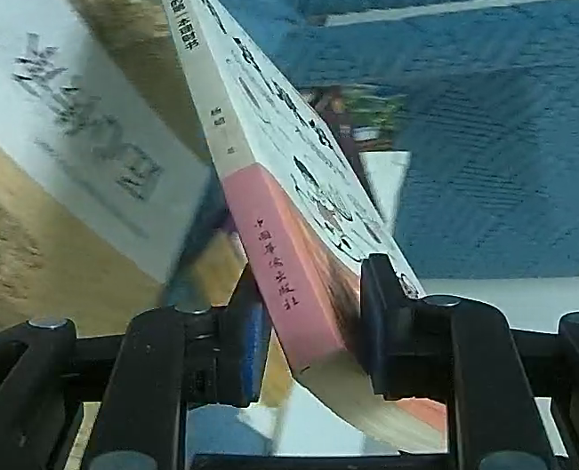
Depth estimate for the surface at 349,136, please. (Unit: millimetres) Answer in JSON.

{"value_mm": 588}

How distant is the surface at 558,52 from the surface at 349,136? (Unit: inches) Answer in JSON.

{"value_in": 8.0}

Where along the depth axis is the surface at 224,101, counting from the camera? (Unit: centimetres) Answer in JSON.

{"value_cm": 15.9}

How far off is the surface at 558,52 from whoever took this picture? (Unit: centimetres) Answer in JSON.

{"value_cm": 46.5}

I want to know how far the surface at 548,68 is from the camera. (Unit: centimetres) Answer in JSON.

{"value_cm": 47.7}

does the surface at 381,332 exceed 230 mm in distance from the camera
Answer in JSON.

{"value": false}

